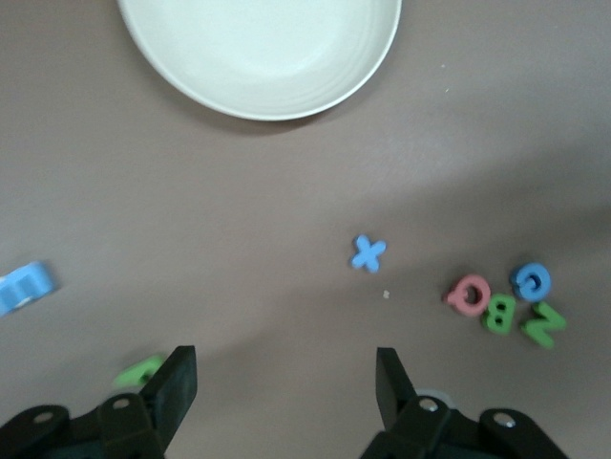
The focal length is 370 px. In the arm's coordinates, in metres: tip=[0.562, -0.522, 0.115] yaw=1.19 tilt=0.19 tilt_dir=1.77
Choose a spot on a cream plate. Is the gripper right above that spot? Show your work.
Cream plate: at (253, 59)
Spot straight below the gripper: (270, 317)
Offset right in the image: about -0.009 m
Offset up in the image: about 0.196 m
Image right, in the arm's axes = (cos(yaw), sin(yaw)) = (cos(1.19), sin(1.19)) = (0.372, 0.928)
Image up, in the arm's axes = (-sin(yaw), cos(yaw)) = (-0.928, 0.372)
Move = offset right * image right + offset up * image up = -0.009 * (0.372, 0.928) + 0.196 * (-0.928, 0.372) = (-0.185, 0.065) m
New position = tip + move = (0.562, -0.522) + (-0.185, 0.065) = (0.377, -0.457) m
Length of the move = sqrt((-0.185)^2 + 0.065^2) = 0.196 m
Lined up (within 0.02 m)? 0.196 >= 0.02, so no
